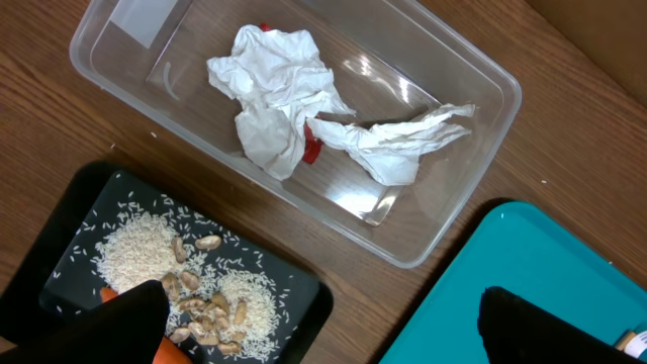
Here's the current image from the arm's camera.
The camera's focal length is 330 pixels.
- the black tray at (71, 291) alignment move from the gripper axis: 10 in to the left, 7 in down.
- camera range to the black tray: 13 in.
